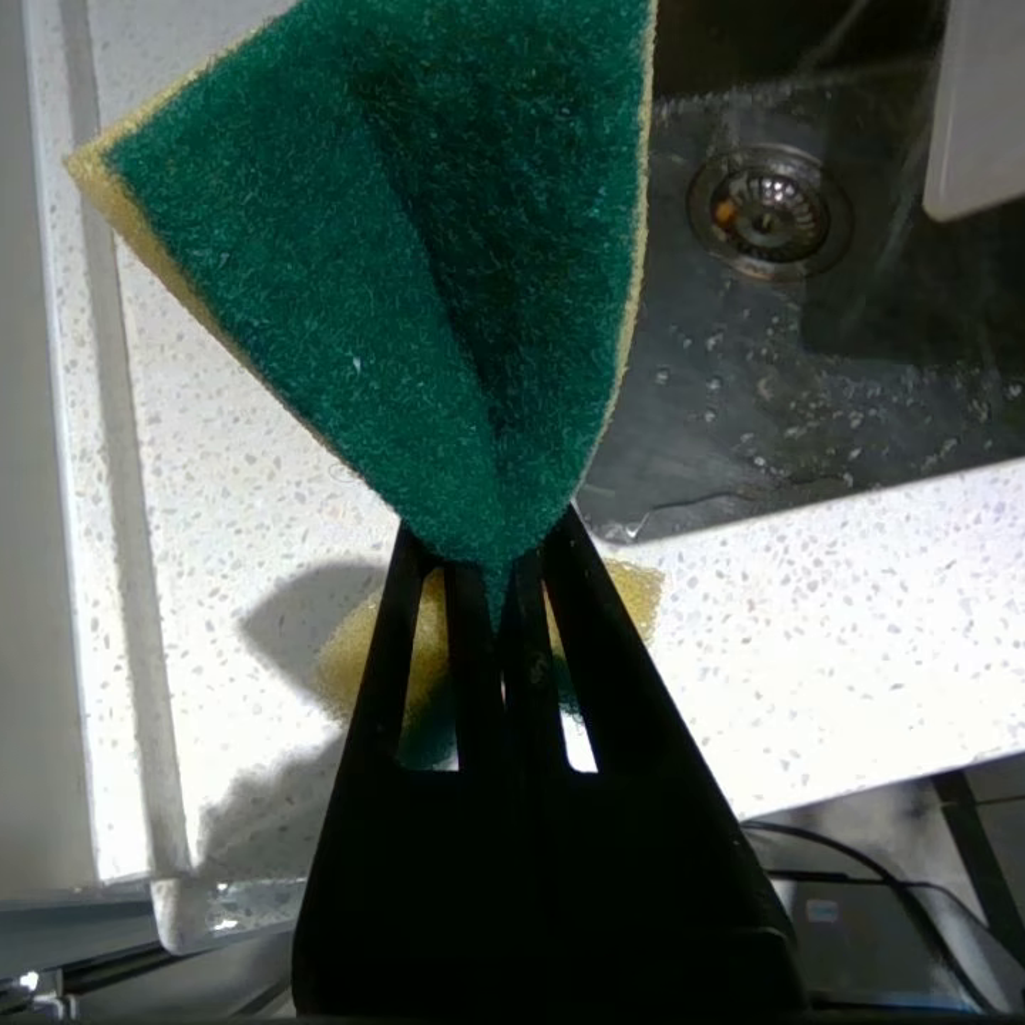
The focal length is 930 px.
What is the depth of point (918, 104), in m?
0.695
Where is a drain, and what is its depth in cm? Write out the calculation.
Pixel: (768, 204)
Edges: (689, 212), (850, 212)
Apparent size = 850 - 689 = 161 px
Real size: about 11.5 cm
Distance from the camera = focal length * real size / apparent size = 930 * 11.5 / 161 = 66.4 cm
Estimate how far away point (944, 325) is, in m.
0.625
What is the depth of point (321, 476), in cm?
35.4
